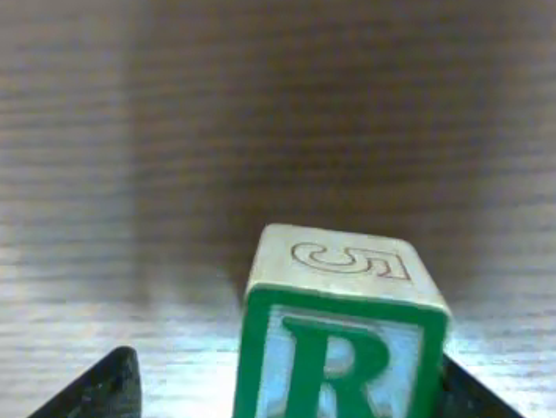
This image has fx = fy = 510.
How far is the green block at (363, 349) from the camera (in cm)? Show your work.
Real size ≈ 2.9 cm
Opposite edges: (242, 334), (440, 360)
Size in the image = √((440 - 242)² + (360 - 334)²) = 200 px
Depth = focal length × real size / size in the image = 510 × 2.9 / 200 = 7.4 cm
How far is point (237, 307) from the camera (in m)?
0.11
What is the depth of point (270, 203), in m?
0.10
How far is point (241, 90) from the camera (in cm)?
9.6
